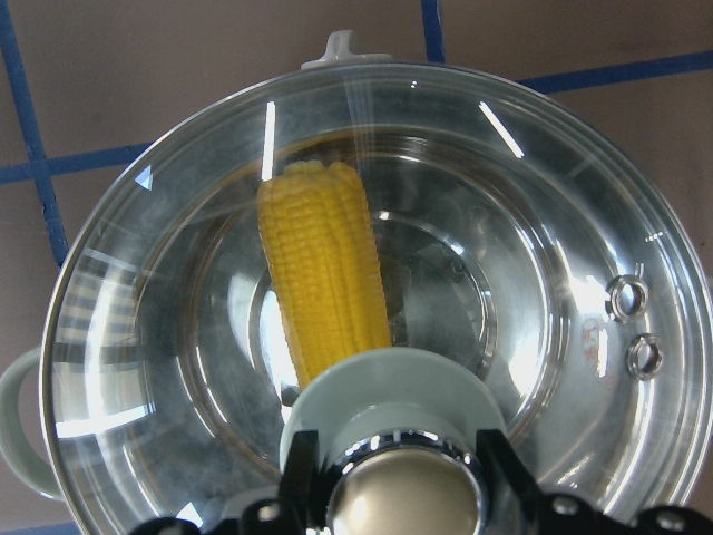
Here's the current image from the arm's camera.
1. Taking depth into account, what's the distance between the gold knob at (x=408, y=496) and point (x=150, y=162), in centimeters?
13.2 cm
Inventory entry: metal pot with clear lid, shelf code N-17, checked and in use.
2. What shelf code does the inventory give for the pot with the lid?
Shelf code N-17.
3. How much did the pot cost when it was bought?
I can't tell the pot's price from the photo.
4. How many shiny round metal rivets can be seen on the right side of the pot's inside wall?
There are two round metal rivets on the right side.
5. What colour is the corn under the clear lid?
The corn is yellow.
